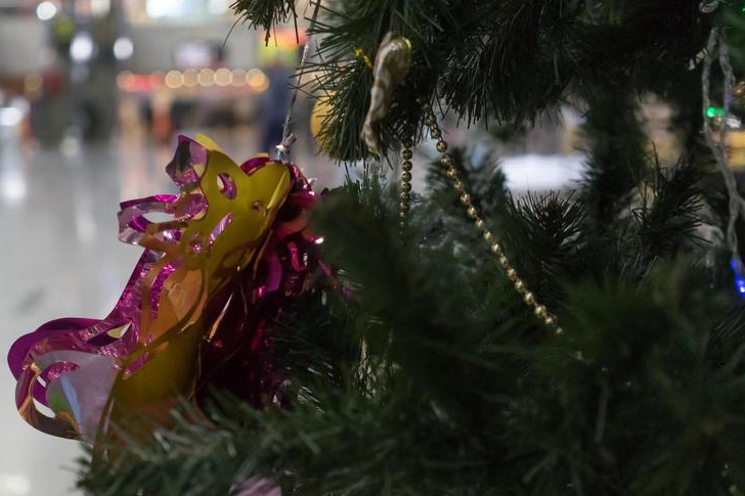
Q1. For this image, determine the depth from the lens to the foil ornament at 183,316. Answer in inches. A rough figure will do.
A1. Around 29 inches.

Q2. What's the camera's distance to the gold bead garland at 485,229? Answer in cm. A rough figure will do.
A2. Around 70 centimeters.

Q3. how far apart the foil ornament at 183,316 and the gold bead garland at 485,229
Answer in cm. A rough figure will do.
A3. Around 14 centimeters.

